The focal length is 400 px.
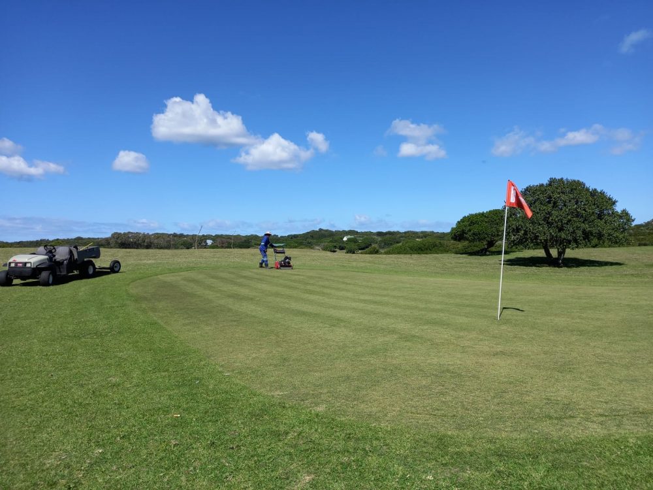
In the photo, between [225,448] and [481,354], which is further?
[481,354]

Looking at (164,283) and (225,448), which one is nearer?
(225,448)

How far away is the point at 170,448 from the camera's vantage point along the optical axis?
15.9 ft

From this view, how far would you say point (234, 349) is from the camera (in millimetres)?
9094

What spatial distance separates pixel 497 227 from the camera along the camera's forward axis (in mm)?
61250

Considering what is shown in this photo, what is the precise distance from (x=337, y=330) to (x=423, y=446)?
5978mm

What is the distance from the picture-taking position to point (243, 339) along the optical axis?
32.8 ft

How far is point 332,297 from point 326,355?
25.4 ft

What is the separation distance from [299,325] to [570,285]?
18.2 metres

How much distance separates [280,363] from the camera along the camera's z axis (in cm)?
805

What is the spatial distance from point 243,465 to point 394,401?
260cm

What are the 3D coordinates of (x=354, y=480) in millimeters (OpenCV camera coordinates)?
(293, 2485, 4219)

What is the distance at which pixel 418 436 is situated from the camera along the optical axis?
5.10 m

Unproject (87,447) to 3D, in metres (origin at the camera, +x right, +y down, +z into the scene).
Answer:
(-2.94, 2.48, 4.91)

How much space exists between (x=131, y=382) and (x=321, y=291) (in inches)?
456

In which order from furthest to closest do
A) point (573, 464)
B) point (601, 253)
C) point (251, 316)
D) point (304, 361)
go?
point (601, 253)
point (251, 316)
point (304, 361)
point (573, 464)

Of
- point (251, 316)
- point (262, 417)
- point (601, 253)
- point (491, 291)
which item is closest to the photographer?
point (262, 417)

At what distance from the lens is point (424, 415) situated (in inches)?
223

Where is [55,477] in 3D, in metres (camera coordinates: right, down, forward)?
(-2.93, 2.52, 4.32)

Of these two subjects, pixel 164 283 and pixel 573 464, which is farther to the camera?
pixel 164 283

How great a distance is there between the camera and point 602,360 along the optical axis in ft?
26.1

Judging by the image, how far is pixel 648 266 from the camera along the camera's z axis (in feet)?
119

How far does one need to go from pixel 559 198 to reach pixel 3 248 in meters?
61.0
